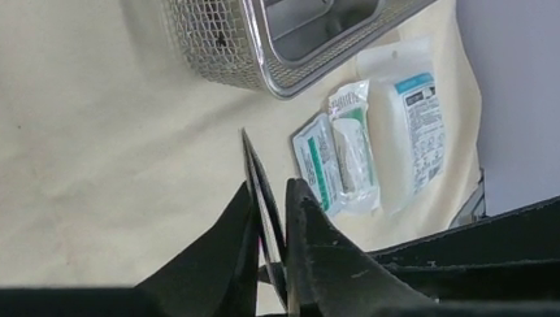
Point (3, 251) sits 27 cm from the camera.
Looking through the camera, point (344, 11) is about 44 cm away.
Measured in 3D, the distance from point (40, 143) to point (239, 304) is 22 cm.
